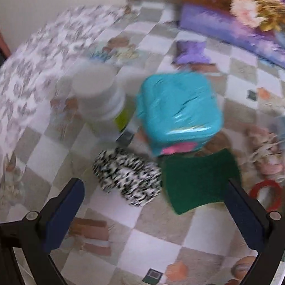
Say which is more distant from the camera: the teal toy at (178, 113) or the green sponge at (198, 181). Answer in a sentence.
Depth comparison of the teal toy at (178, 113) and the green sponge at (198, 181): the farther is the green sponge.

What does the black-and-white scrunchie at (129, 176) measure lengthwise? Measure in m. Answer in a sentence.
The longest side of the black-and-white scrunchie at (129, 176) is approximately 0.091 m.

Distance of the white jar at (100, 99) from the lens? Measure in m. Answer in a sentence.
Along the camera's viewing axis, the white jar at (100, 99) is 0.163 m out.

